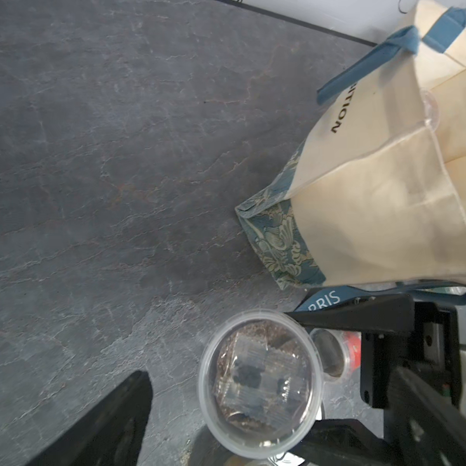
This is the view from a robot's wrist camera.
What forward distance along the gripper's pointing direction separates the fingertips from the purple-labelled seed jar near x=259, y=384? Approximately 3.1cm
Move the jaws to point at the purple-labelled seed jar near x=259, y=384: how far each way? Left: 0.6cm / down: 4.4cm
